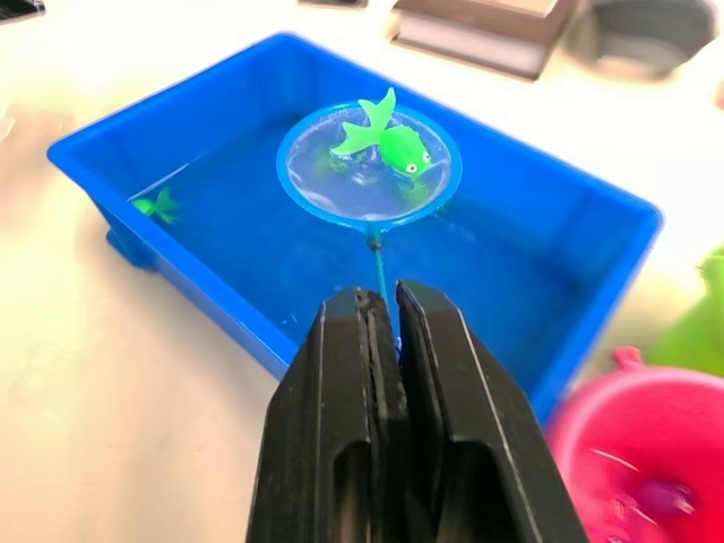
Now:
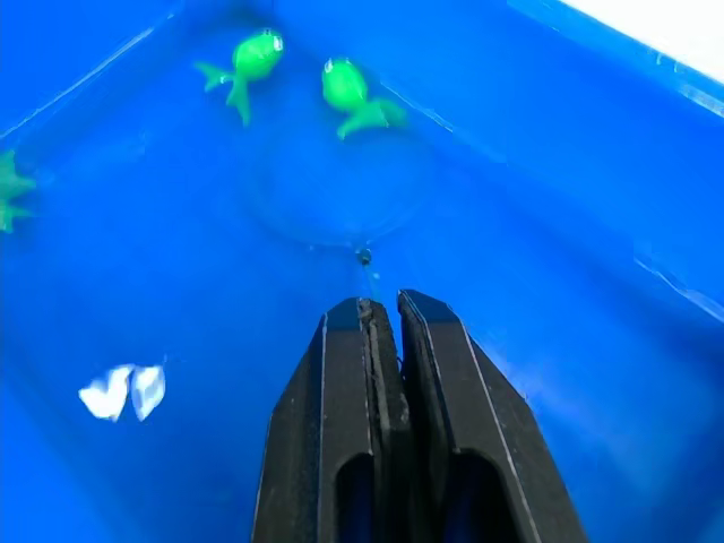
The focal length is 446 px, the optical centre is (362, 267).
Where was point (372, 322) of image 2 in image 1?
on the gripper
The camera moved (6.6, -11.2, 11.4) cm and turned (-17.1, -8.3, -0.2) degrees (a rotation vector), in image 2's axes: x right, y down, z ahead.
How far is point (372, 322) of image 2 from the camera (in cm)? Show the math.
Match in image 1: it moves with the camera, so can't triangulate
Depth by eye ≈ 8.0 cm
